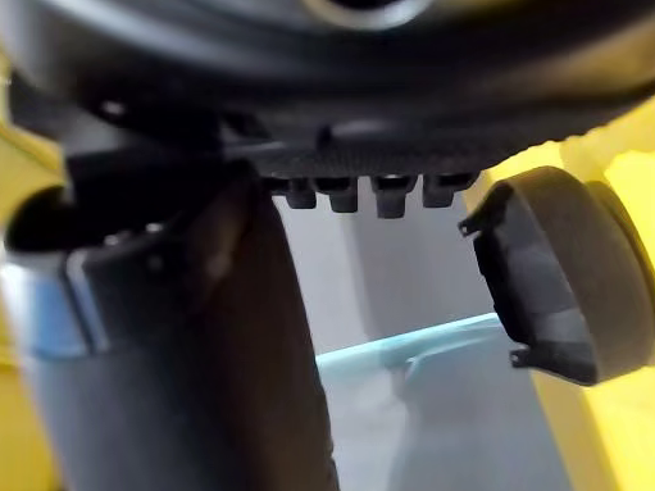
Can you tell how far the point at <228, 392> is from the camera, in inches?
2.2 in.
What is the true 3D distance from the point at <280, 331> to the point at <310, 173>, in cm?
2.7 cm.
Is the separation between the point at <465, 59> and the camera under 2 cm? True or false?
False.
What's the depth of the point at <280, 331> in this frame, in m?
0.065 m.
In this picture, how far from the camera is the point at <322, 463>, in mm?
75 mm.
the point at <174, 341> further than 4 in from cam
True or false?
False.
